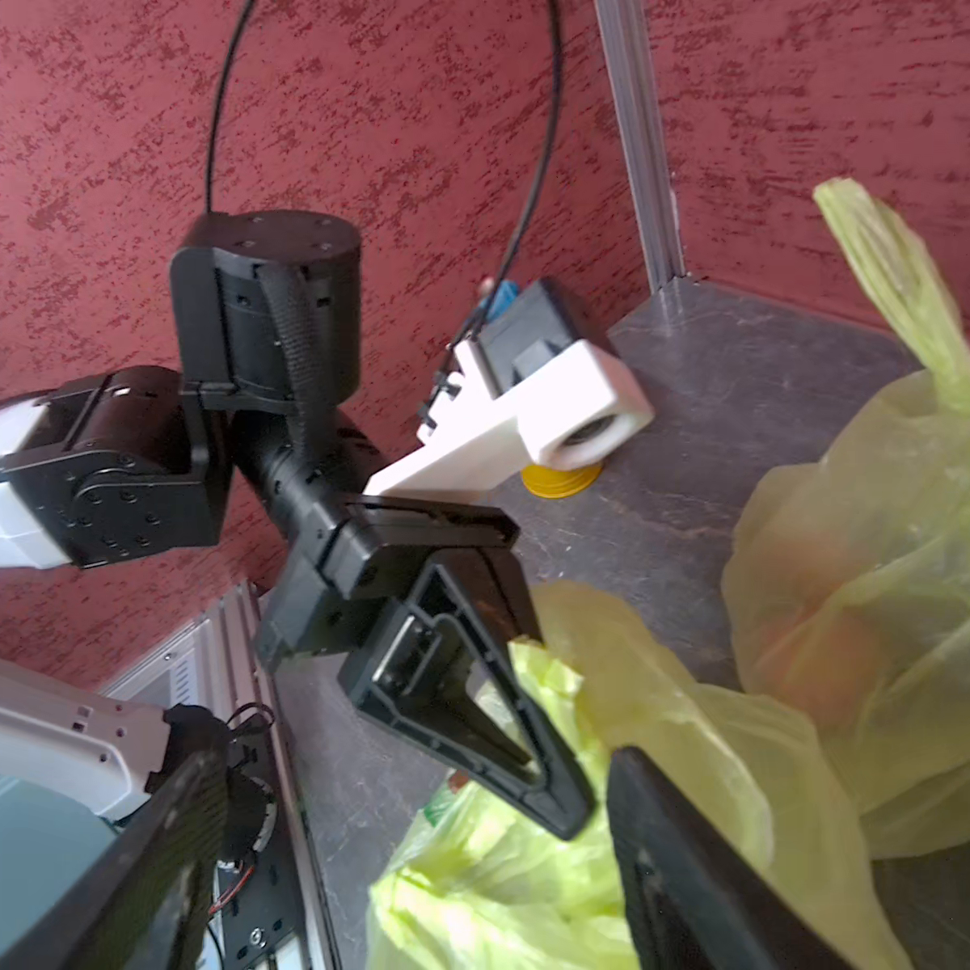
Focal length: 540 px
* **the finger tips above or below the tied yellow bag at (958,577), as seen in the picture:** Below.
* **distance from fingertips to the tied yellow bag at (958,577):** 0.30 m.
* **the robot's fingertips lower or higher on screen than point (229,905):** Higher.
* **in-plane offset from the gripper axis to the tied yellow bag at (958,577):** 0.25 m to the right and 0.06 m down.
